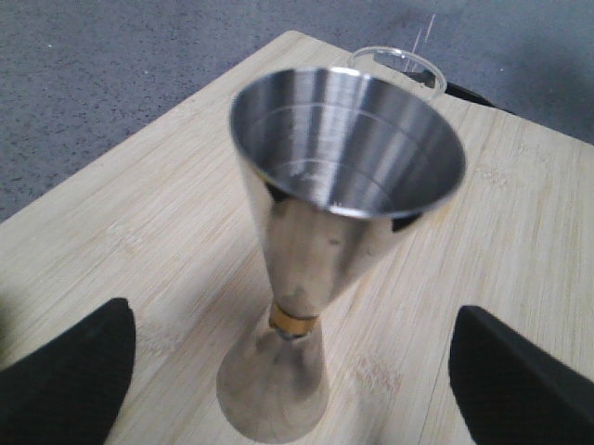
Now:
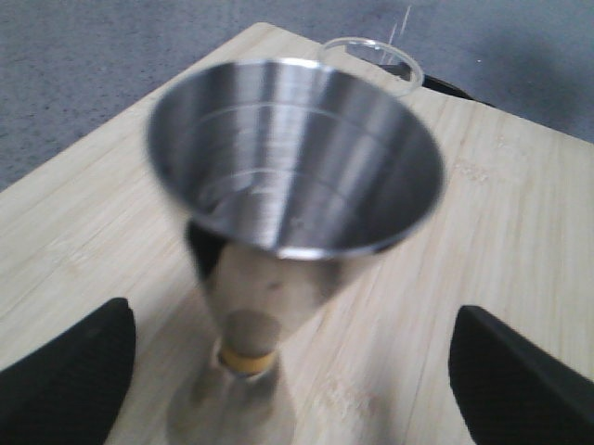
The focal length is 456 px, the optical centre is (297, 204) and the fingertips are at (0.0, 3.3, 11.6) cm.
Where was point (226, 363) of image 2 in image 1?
[275, 325]
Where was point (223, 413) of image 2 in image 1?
[269, 372]
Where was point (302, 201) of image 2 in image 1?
[343, 188]
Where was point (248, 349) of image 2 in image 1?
[296, 310]
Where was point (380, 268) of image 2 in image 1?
[405, 260]
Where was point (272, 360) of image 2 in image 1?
[314, 324]
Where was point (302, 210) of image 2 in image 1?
[343, 196]
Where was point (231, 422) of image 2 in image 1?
[276, 381]
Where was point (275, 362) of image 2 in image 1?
[316, 328]
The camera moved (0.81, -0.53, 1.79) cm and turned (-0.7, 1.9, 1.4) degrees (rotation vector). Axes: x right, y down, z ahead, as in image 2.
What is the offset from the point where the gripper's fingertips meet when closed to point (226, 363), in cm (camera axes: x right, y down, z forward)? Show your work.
Same point in image 1: (275, 325)
Lens distortion: small
With the camera's turn undone = (275, 325) rotated by (0.7, -1.9, -1.4) degrees = (263, 320)
Disparity in y = 320 - 363 = -43 px
Pixels from centre = 320 - 204 = 116 px
Depth = (focal length * move down - pixels from centre * move ahead) / disparity = (456 * (-0.53) - 116 * 1.79) / (-43) = (-241.68 - 207.64) / (-43) = -449.32 / (-43) = 10.4 cm
Right of the camera = (x - centre x) * depth / focal length = (226 - 297) * 10.4 / 456 = -1.6 cm
Down from the camera = (y - centre y) * depth / focal length = (363 - 204) * 10.4 / 456 = 3.6 cm
Offset = (right, down, depth) - fingertips = (-1.6, 3.6, 10.4) - (0.0, 3.3, 11.6) = (-1.6, 0.3, -1.2) cm
Would closing now pinch that exact spot? yes
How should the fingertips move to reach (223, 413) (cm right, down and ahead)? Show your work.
Same point in image 1: (269, 372)
Lens distortion: small
With the camera's turn undone = (269, 372) rotated by (0.7, -1.9, -1.4) degrees = (258, 367)
Disparity in y = 367 - 413 = -46 px
Pixels from centre = 367 - 204 = 163 px
Depth = (focal length * move down - pixels from centre * move ahead) / disparity = (456 * (-0.53) - 163 * 1.79) / (-46) = (-241.68 - 291.77) / (-46) = -533.45 / (-46) = 11.6 cm
Right of the camera = (x - centre x) * depth / focal length = (223 - 297) * 11.6 / 456 = -1.9 cm
Down from the camera = (y - centre y) * depth / focal length = (413 - 204) * 11.6 / 456 = 5.3 cm
Offset = (right, down, depth) - fingertips = (-1.9, 5.3, 11.6) - (0.0, 3.3, 11.6) = (-1.9, 2.0, 0.0) cm
Would closing now pinch that exact spot? no
